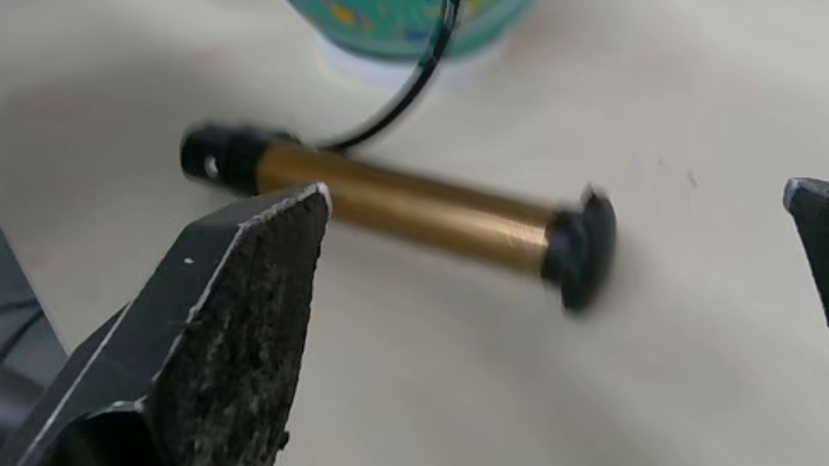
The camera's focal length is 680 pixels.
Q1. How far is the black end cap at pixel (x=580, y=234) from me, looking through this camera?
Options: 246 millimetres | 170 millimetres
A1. 246 millimetres

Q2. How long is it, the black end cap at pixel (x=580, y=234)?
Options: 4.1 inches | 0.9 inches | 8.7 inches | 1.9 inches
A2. 1.9 inches

